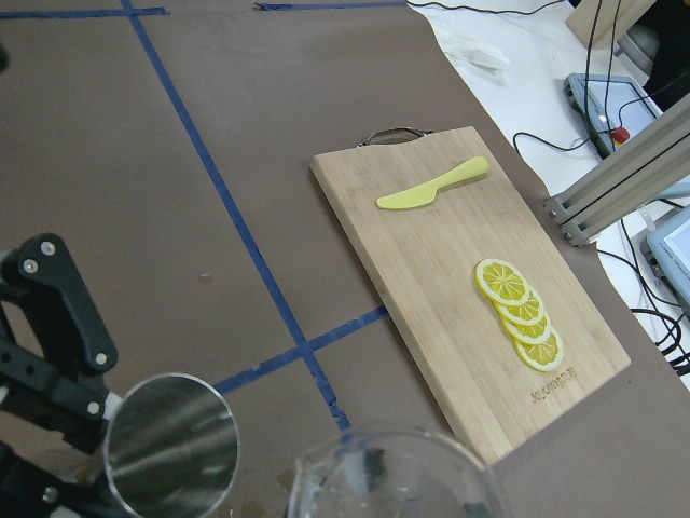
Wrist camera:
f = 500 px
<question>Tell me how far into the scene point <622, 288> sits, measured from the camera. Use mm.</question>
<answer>774 mm</answer>
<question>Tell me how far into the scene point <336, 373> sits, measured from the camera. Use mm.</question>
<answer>421 mm</answer>
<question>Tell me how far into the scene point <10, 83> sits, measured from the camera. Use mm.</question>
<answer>435 mm</answer>
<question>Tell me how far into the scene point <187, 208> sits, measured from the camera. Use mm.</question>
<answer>443 mm</answer>
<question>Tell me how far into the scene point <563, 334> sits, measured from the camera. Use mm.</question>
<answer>516 mm</answer>
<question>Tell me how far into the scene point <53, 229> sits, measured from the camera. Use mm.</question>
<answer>390 mm</answer>
